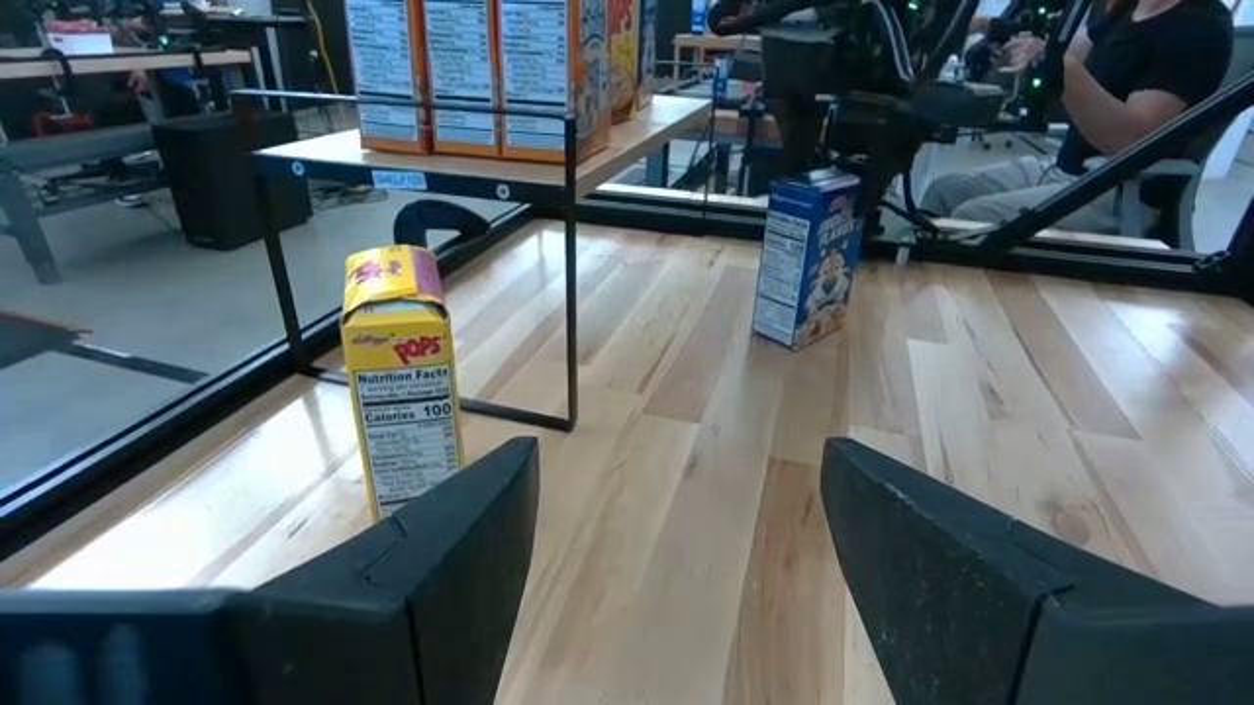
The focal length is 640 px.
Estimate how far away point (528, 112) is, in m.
0.34
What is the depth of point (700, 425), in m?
0.40
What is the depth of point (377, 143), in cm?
36.8
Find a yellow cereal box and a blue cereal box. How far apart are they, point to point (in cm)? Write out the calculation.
Yellow cereal box: at (394, 329), depth: about 23.9 cm
Blue cereal box: at (812, 241), depth: about 44.5 cm
Difference across the image: about 22.8 cm
Depth difference = 44.5 - 23.9 = 20.6 cm
Total distance = sqrt(difference across the image^2 + depth difference^2) = sqrt(22.8^2 + 20.6^2) = 30.7 cm
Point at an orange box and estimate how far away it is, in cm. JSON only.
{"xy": [555, 30], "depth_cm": 31.9}
